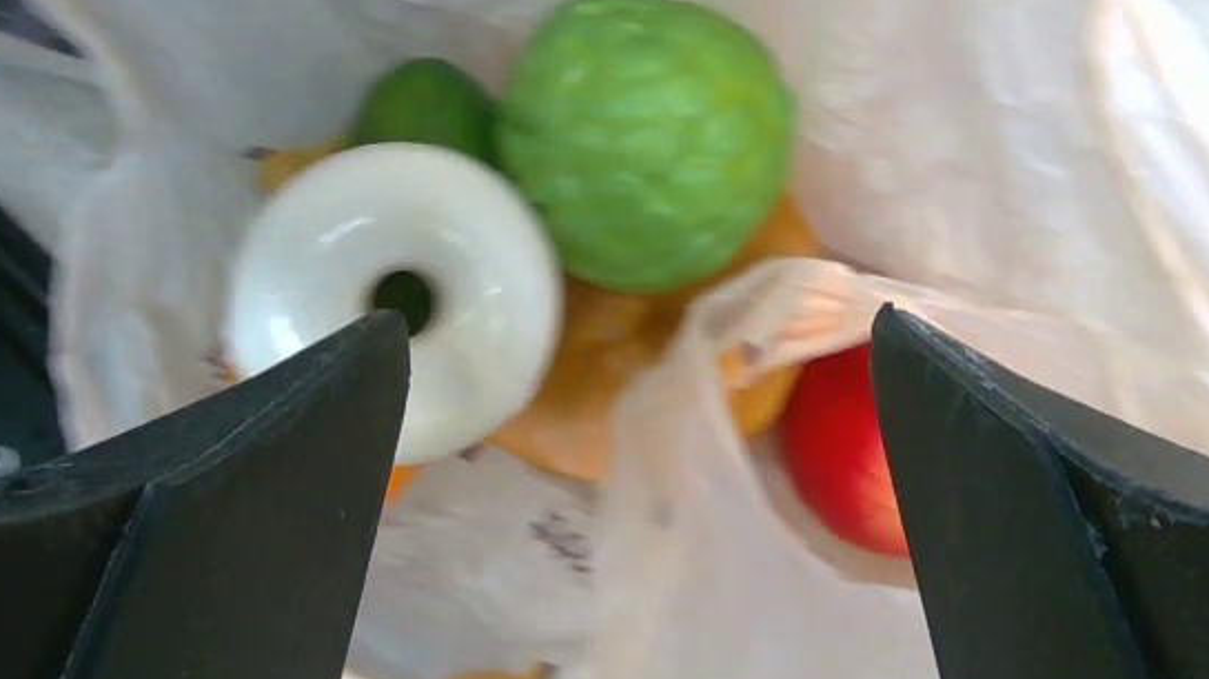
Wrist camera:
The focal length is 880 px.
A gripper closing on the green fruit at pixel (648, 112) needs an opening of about 0.069 m.
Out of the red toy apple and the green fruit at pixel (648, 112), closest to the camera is the green fruit.
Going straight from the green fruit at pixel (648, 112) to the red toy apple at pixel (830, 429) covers 0.116 m.
